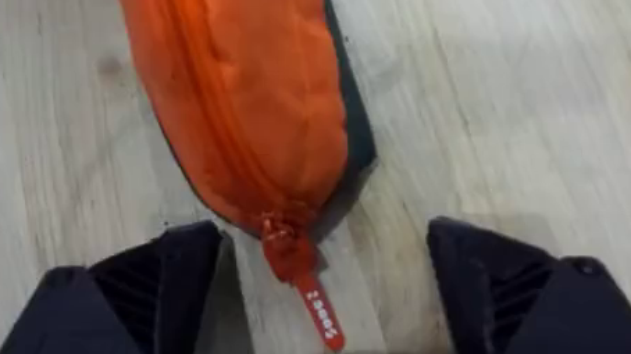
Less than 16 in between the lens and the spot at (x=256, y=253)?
Yes.

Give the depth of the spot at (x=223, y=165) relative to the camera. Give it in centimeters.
The depth is 15.5 cm.

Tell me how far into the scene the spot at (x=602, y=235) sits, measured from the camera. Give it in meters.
Around 0.202 m.

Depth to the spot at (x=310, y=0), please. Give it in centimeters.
The camera is 18.6 cm from the spot at (x=310, y=0).

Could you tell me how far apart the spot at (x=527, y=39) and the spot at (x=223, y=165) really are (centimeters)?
Just about 15.3 cm.

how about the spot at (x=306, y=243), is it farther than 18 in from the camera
No.

